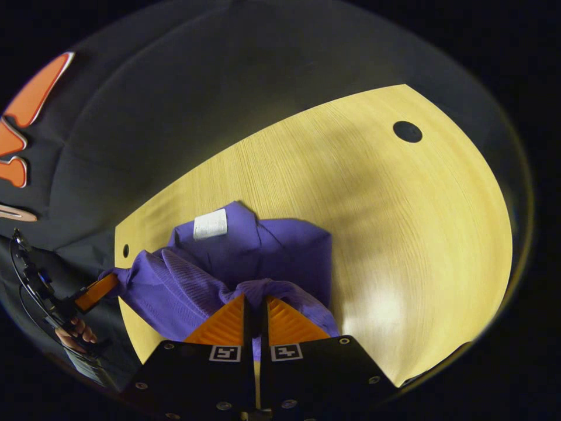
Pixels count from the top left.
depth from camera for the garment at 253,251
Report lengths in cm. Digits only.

27.9

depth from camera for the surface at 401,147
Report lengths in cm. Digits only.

24.7

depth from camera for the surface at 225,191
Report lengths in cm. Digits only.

35.1

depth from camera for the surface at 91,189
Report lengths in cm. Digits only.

26.2

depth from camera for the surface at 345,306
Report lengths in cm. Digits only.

20.9

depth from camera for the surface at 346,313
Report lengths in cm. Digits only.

20.4

